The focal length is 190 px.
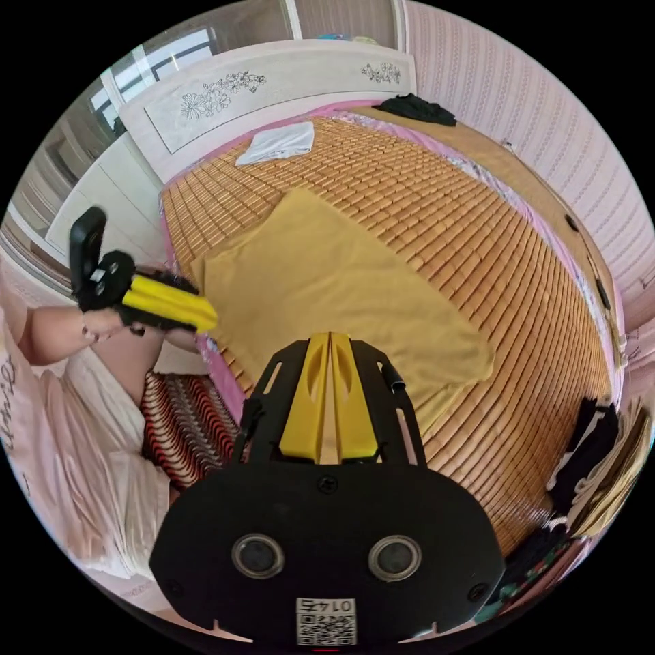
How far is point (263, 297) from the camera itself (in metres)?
0.278

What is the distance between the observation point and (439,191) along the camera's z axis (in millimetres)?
343

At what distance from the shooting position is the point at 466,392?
0.735 feet

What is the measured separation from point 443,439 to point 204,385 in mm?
496

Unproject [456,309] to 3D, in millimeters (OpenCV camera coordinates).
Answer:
(187, -35, 243)

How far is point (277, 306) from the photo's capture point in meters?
0.272

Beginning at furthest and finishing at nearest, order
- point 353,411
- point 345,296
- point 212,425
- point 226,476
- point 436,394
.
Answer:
point 212,425, point 345,296, point 436,394, point 353,411, point 226,476

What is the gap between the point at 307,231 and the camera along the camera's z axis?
0.311 meters

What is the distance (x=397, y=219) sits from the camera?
319mm

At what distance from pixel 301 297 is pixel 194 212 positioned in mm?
422

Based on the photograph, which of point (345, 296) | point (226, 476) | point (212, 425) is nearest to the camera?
point (226, 476)

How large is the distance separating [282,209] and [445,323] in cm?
36.0

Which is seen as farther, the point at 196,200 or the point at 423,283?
the point at 196,200

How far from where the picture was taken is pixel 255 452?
5.6cm

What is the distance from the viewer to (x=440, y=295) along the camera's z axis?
247 mm

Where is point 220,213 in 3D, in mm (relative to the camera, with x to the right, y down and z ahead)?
(-251, -275, 349)

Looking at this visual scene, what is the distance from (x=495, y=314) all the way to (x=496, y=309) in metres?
0.012

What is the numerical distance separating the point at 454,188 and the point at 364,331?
1.580ft

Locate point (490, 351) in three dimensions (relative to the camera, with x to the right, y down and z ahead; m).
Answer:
(0.228, 0.025, 0.213)

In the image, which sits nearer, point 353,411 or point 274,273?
point 353,411

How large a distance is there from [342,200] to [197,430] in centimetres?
54.4

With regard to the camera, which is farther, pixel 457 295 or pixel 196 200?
pixel 196 200

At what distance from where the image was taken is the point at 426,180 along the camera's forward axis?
0.357 metres
